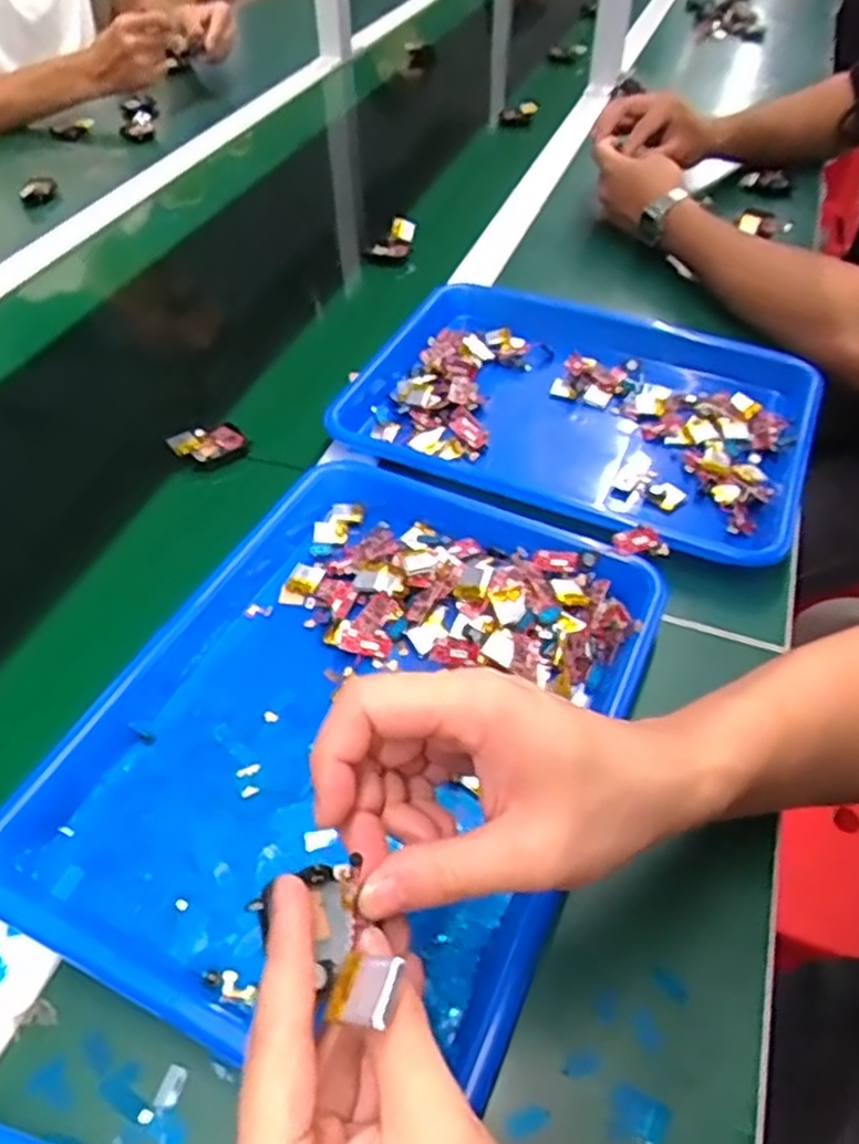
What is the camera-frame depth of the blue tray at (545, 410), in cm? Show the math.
Opposite edges: (337, 397), (798, 521)
Physical size across the view ≈ 38.1 cm
Size in pixels = √((798 − 337)² + (521 − 397)²) = 477 px
Focal length ≈ 780 px
Depth = focal length × physical size ÷ size in pixels = 780 × 38.1 ÷ 477 = 62.3 cm
